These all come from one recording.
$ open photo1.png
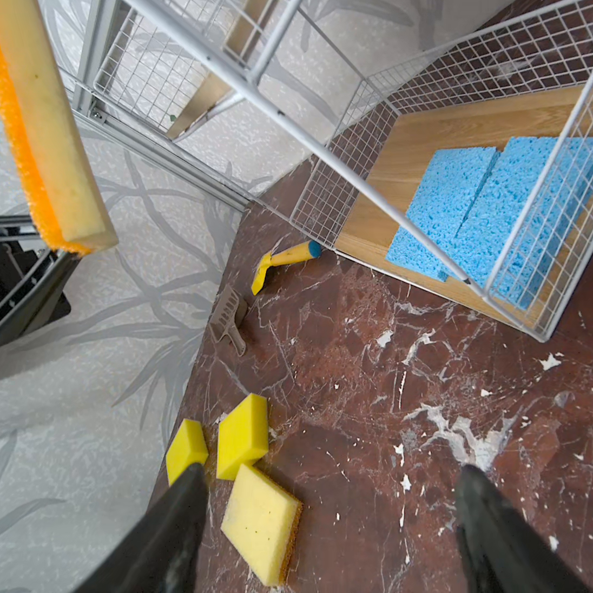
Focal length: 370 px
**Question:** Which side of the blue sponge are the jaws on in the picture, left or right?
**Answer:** left

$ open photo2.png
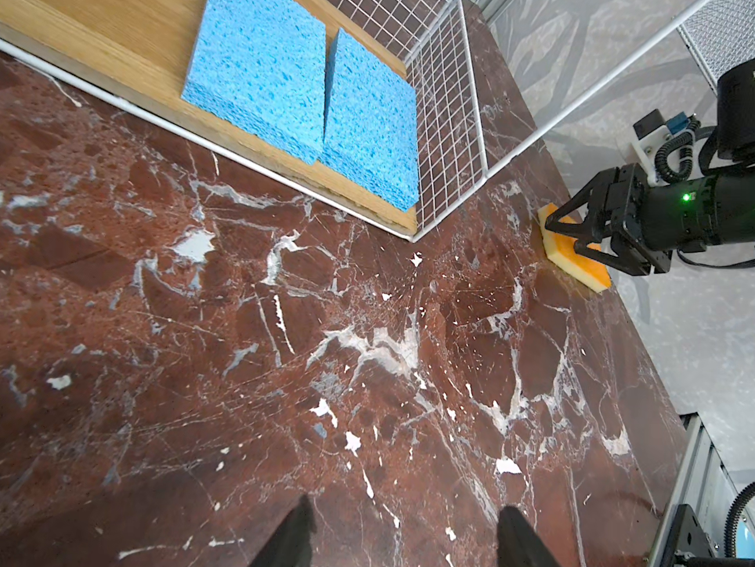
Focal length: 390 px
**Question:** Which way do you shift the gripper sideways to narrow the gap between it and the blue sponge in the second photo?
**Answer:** left

